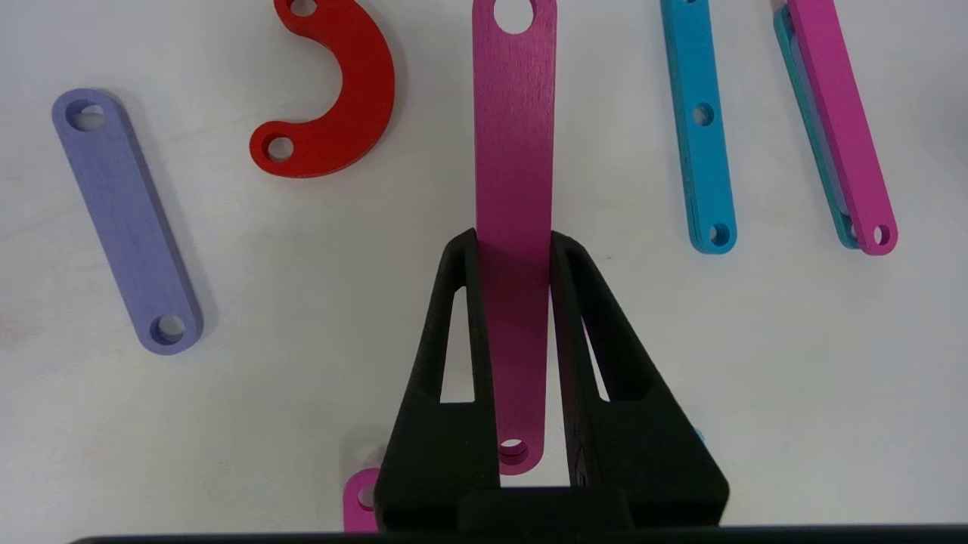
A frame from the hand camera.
- Two claims: the red C-curve near x=367, y=89 is to the left of the pink strip near x=515, y=136, or the red C-curve near x=367, y=89 is to the right of the pink strip near x=515, y=136, from the camera's view. Which direction appears in the true claim: right or left?
a) left b) right
- a)
- Splitting the image with a vertical line between the pink strip near x=515, y=136 and the red C-curve near x=367, y=89, is the red C-curve near x=367, y=89 in the left or right part?
a) left b) right
- a)
- Turning the image 90 degrees counterclockwise, in which half would the purple strip near x=125, y=218 land, bottom or top?
a) top b) bottom
- b)
- After a pan to centre the purple strip near x=125, y=218 that stops halfway, on which side of centre does the purple strip near x=125, y=218 remain, left or right?
a) left b) right
- a)
- Would the red C-curve near x=367, y=89 need a longer hook than the pink strip near x=515, y=136 to pull it in to the camera?
a) yes b) no
- a)
